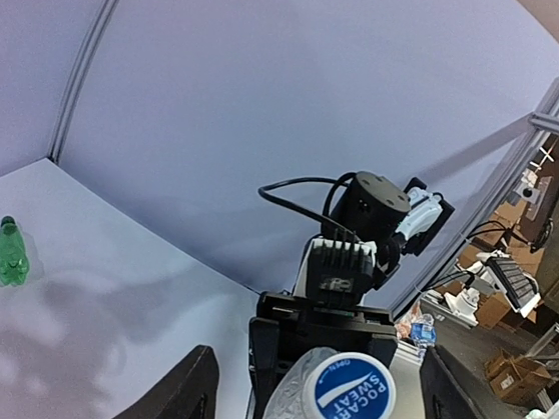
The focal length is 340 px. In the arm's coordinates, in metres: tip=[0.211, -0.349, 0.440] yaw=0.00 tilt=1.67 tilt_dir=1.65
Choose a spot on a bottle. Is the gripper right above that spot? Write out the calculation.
Bottle: pixel (333, 394)
Spot straight below the gripper: (311, 374)
Offset right in the picture ≈ 0.009 m
Offset up in the picture ≈ -0.004 m
Picture right, in the arm's axes = (cos(yaw), sin(yaw)) = (cos(0.00), sin(0.00)) = (1.000, 0.000)
Picture up, in the arm's axes = (-sin(yaw), cos(yaw)) = (0.000, 1.000)
Move = offset right × picture right + offset up × picture up = 0.009 × (1.000, 0.000) + (-0.004) × (0.000, 1.000) = (0.009, -0.004) m
Target = tip + move = (0.211, -0.349) + (0.009, -0.004) = (0.220, -0.353) m
Length of the move = √(0.009² + (-0.004)²) = 0.010 m
Lined up (within 0.02 m)? 0.010 < 0.02, so yes
